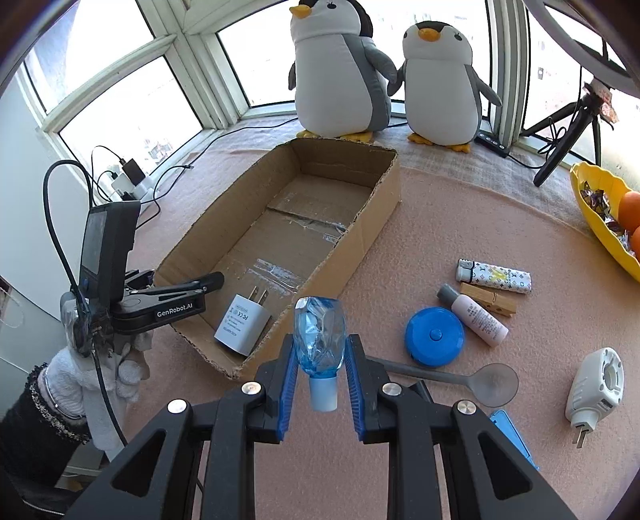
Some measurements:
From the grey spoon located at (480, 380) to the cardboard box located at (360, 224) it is 15.8 cm.
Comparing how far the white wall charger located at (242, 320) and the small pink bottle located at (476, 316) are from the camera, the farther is the white wall charger.
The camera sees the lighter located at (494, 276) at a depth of 18.5 cm.
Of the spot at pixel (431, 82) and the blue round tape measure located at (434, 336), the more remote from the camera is the spot at pixel (431, 82).
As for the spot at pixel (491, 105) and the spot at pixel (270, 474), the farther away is the spot at pixel (491, 105).
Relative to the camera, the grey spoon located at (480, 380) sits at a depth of 15.0 cm.
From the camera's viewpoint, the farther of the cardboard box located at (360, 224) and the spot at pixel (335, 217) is the spot at pixel (335, 217).
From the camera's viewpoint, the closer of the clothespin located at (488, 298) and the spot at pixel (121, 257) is the spot at pixel (121, 257).
